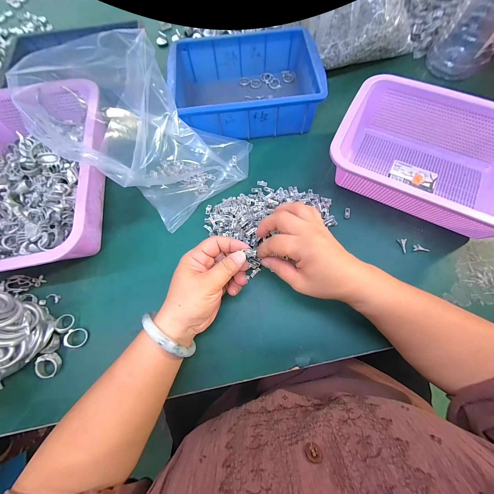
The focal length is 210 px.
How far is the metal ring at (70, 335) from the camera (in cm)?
27.7
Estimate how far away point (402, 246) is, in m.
0.302
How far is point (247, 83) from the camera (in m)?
0.342
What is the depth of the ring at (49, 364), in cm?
26.4
